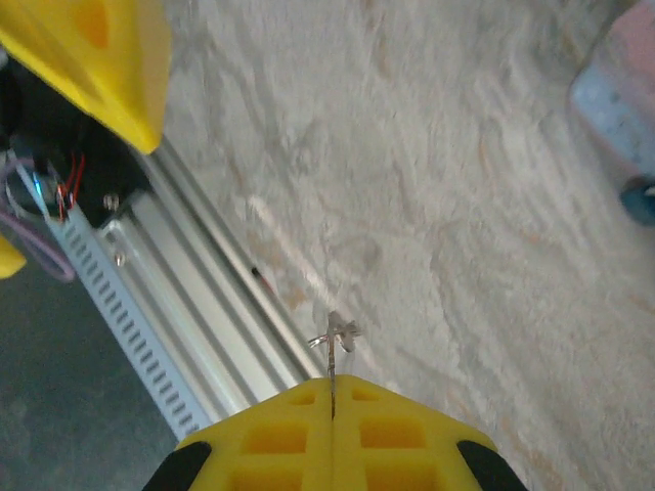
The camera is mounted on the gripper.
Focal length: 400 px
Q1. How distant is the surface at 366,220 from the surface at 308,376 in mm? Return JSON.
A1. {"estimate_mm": 129}

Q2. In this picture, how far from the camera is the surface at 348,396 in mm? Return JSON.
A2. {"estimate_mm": 80}

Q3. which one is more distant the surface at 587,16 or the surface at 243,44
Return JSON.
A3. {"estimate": "surface at 243,44"}

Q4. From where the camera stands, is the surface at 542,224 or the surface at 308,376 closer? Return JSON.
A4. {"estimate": "surface at 542,224"}

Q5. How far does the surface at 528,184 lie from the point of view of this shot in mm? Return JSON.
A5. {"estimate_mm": 256}

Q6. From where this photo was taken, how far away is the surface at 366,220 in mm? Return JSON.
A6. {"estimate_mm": 291}

